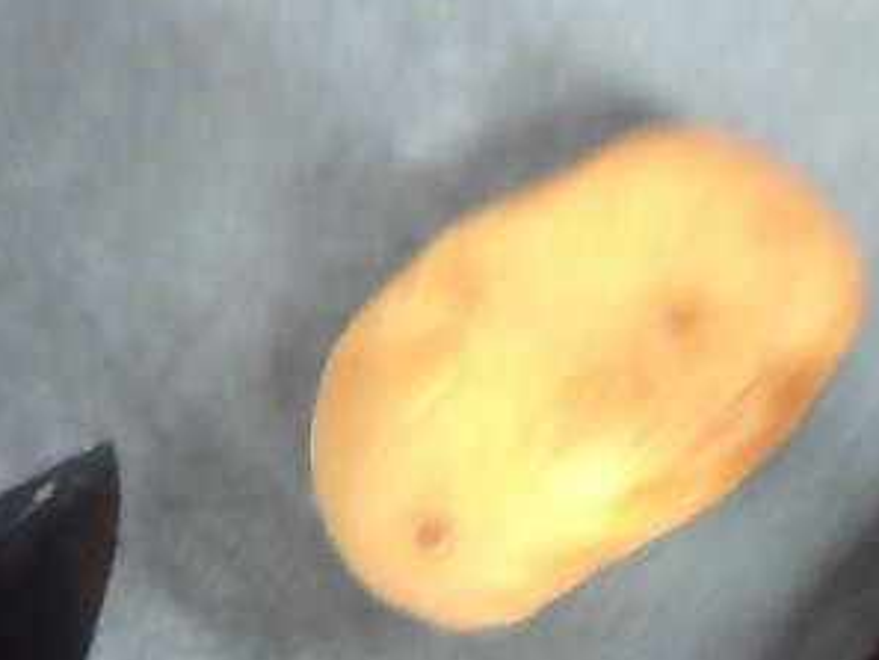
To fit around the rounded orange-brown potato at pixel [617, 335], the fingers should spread 2 in.
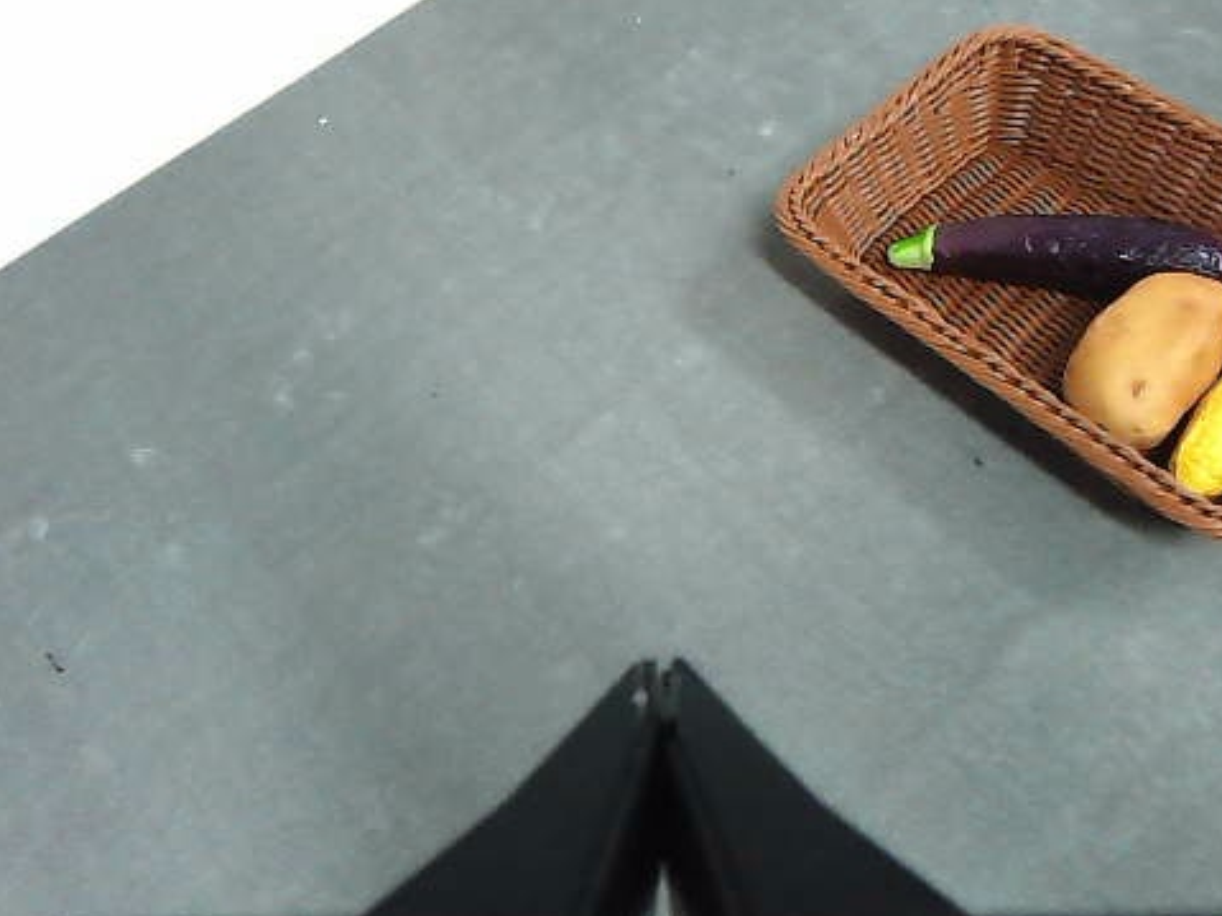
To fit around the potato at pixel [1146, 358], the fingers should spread 2 in.
